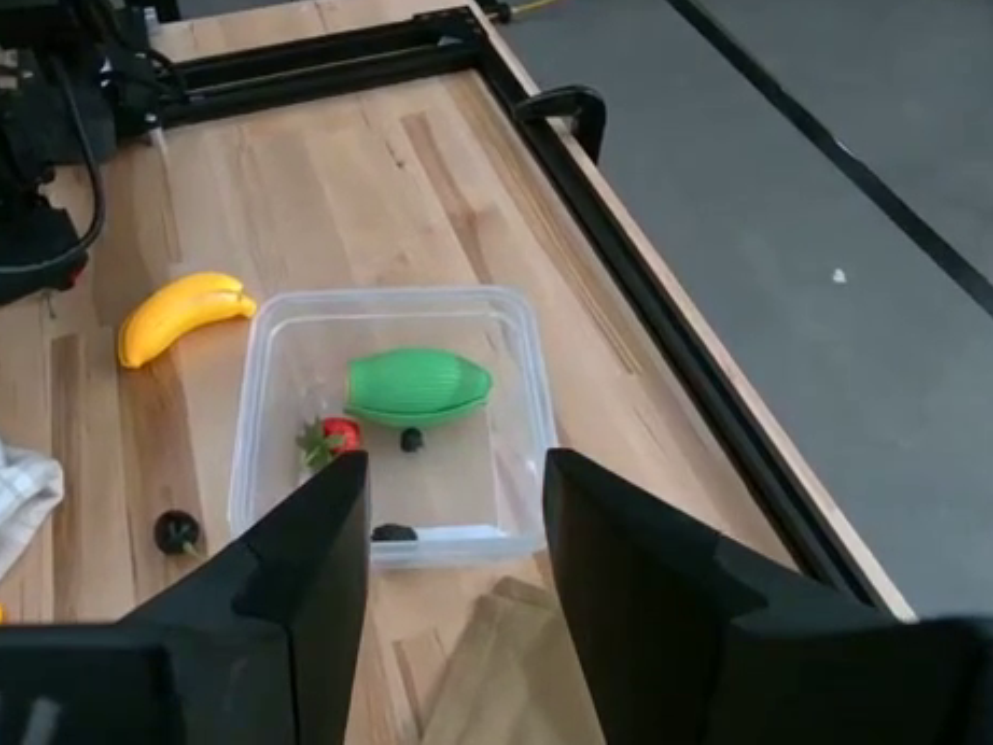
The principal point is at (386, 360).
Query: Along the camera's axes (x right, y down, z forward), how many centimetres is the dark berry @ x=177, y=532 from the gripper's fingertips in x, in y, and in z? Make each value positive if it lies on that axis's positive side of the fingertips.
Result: [-13.6, 8.1, 28.6]
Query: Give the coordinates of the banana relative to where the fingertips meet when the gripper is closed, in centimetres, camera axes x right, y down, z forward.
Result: [-14.7, -5.8, 37.4]
